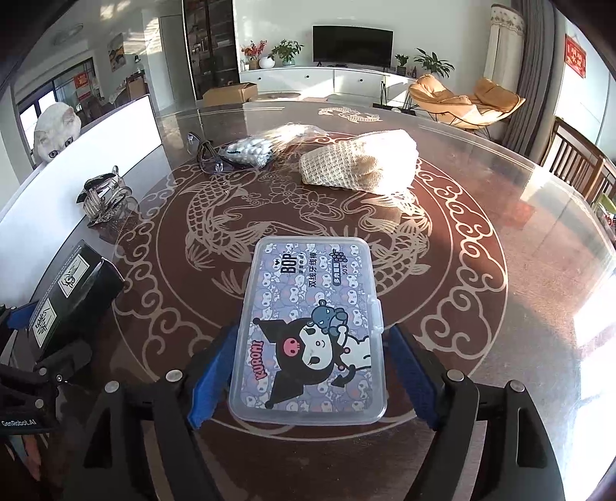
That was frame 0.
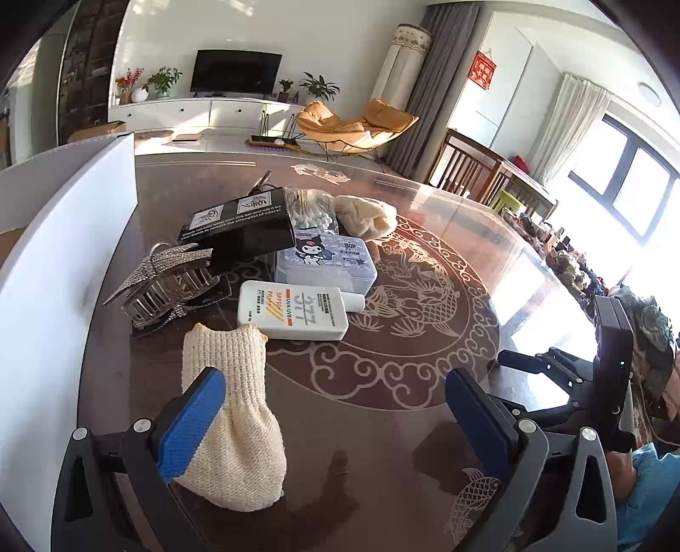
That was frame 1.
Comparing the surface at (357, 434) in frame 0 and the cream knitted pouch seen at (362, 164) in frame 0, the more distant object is the cream knitted pouch seen at (362, 164) in frame 0.
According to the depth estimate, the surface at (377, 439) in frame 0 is 8.7cm from the camera.
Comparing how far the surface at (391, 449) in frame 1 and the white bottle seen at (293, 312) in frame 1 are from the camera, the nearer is the surface at (391, 449) in frame 1.
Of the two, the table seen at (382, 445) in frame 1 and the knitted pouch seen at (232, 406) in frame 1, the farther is the table.
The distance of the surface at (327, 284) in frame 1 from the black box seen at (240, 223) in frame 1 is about 8.6cm.
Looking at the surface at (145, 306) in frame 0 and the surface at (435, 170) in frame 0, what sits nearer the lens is the surface at (145, 306) in frame 0.
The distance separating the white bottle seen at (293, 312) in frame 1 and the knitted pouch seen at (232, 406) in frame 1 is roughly 8.5cm.
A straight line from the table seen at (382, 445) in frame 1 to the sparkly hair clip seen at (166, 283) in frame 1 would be 18.3cm long.
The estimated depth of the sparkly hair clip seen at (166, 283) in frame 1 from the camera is 15.0cm.
